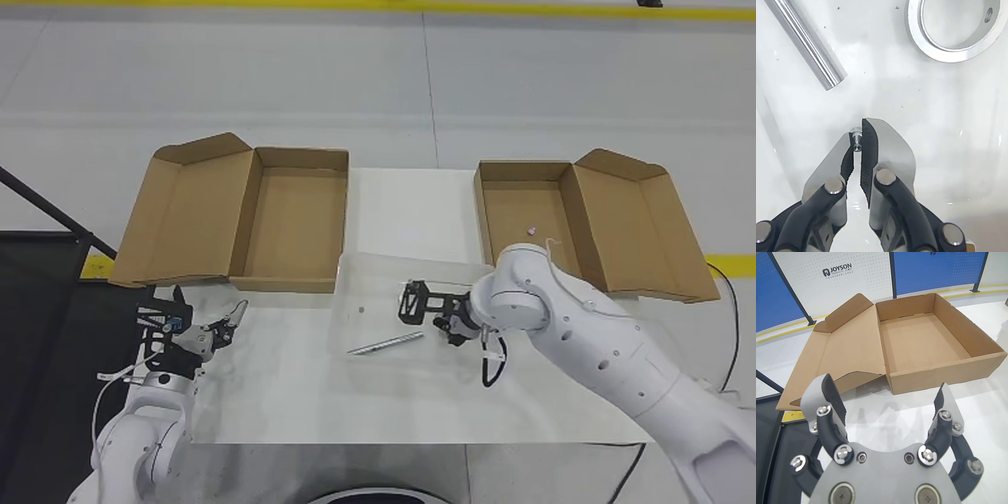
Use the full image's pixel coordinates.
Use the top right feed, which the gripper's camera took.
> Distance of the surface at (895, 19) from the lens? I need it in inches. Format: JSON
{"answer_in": 4.6}
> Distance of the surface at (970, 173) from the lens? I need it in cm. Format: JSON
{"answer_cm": 16.9}
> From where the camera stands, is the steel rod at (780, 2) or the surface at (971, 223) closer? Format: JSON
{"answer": "steel rod at (780, 2)"}
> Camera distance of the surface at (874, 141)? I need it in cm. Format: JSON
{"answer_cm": 10.7}
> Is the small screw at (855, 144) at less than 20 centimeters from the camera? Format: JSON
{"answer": true}
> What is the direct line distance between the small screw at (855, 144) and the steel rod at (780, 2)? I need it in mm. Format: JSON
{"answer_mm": 96}
